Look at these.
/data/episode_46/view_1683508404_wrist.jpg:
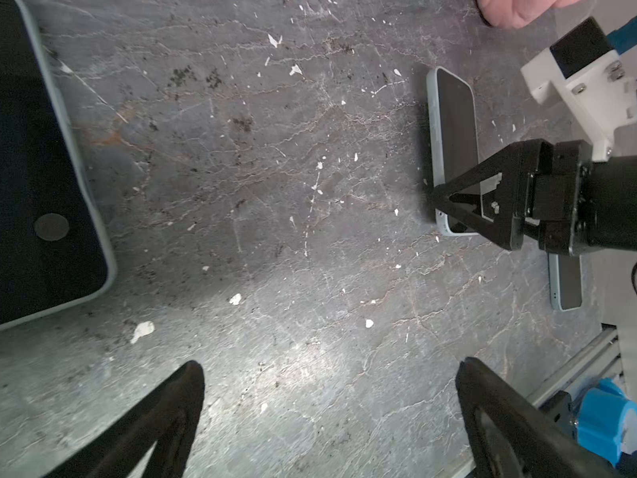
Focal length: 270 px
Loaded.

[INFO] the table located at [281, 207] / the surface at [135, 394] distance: 5.3 in.
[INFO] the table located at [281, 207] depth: 7.8 in.
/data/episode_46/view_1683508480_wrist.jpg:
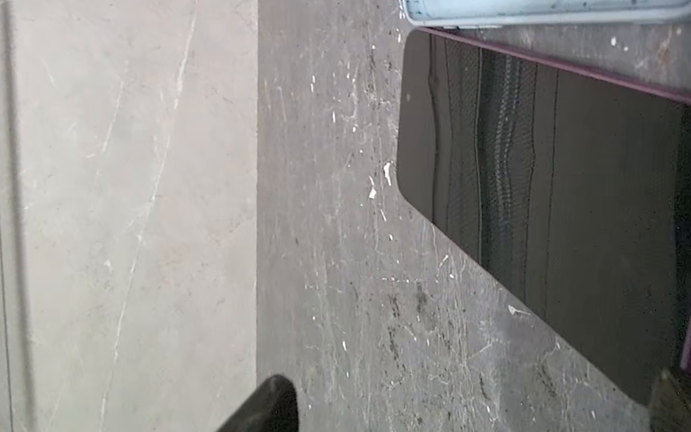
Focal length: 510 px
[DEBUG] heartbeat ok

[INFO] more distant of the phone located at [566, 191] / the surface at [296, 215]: The surface at [296, 215].
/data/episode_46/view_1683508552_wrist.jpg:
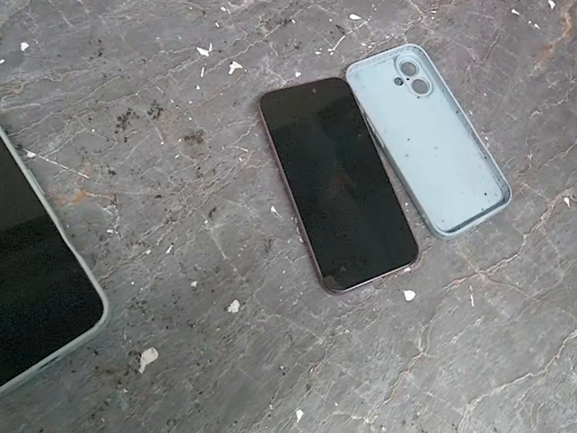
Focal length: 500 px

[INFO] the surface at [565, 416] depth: 12.0 in.
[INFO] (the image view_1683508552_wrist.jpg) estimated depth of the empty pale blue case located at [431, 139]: 14.8 in.
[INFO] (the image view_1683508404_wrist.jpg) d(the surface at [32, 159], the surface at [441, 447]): 14.3 in.
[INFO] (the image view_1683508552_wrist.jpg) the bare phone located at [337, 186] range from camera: 13.8 in.
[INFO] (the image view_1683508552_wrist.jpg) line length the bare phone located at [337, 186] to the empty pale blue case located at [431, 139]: 3.5 in.
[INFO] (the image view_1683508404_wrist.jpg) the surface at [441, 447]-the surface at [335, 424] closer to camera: The surface at [335, 424].
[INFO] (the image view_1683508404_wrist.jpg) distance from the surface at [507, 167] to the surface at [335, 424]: 8.5 in.
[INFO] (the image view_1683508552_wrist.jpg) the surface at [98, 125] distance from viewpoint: 14.4 in.
